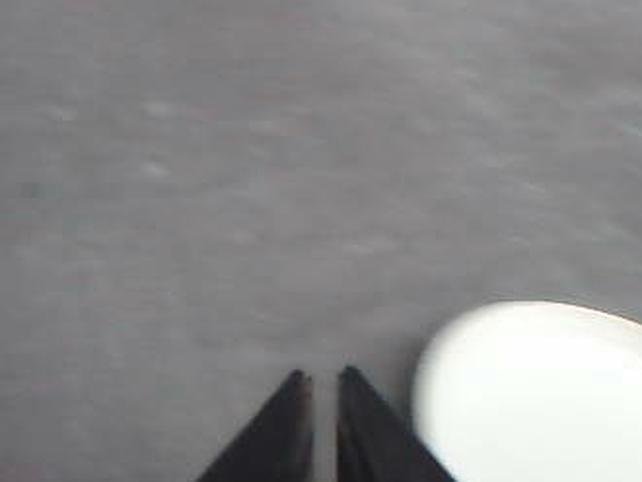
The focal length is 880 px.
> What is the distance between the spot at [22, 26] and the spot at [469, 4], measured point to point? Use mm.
approx. 416 mm
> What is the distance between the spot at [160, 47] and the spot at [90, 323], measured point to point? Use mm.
approx. 298 mm
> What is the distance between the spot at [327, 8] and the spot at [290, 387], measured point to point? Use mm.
approx. 708 mm
